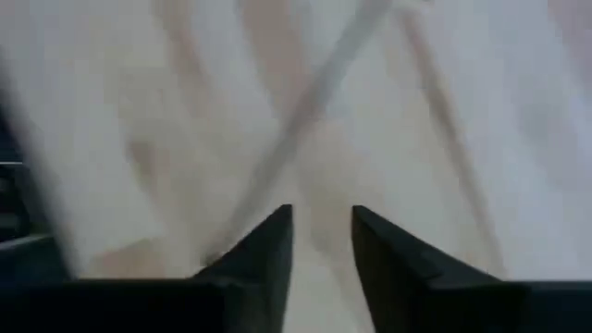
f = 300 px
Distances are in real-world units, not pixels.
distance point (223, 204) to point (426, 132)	128 millimetres
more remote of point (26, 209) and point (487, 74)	point (487, 74)
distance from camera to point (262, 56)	179 millimetres
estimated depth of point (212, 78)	179 millimetres
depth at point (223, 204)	178 millimetres
